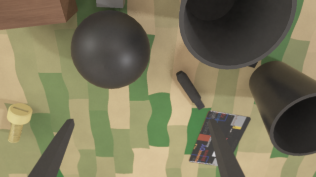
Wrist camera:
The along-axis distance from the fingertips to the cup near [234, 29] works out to 9.4 centimetres.
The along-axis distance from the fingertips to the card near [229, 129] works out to 12.3 centimetres.
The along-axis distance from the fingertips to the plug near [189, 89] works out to 11.5 centimetres.
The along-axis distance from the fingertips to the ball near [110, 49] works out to 6.2 centimetres.
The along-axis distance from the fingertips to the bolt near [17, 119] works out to 9.8 centimetres.
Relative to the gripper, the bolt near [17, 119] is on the left.
